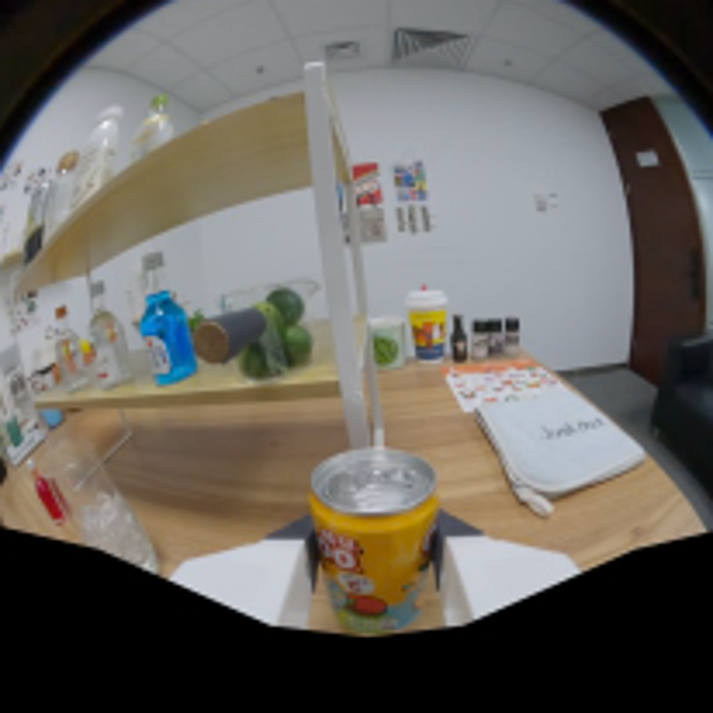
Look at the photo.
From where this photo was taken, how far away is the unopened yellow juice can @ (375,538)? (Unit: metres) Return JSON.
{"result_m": 0.08}
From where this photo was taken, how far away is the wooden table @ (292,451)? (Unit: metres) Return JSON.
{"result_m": 0.37}
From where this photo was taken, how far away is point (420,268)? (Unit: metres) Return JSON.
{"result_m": 1.87}
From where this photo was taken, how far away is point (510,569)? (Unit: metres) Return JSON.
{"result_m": 0.06}
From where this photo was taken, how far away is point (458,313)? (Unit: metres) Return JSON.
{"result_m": 1.94}
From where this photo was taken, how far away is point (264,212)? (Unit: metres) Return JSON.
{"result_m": 1.82}
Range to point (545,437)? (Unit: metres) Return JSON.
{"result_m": 0.29}
